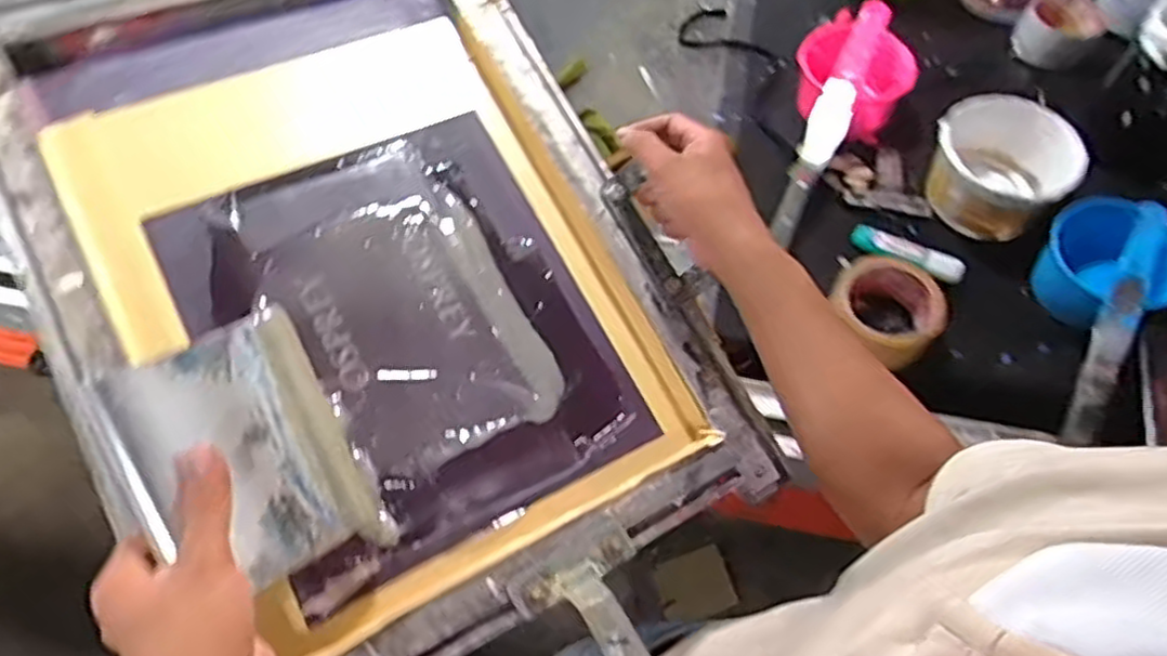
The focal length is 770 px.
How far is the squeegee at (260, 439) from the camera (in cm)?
43.4
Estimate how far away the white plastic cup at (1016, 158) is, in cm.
77.0
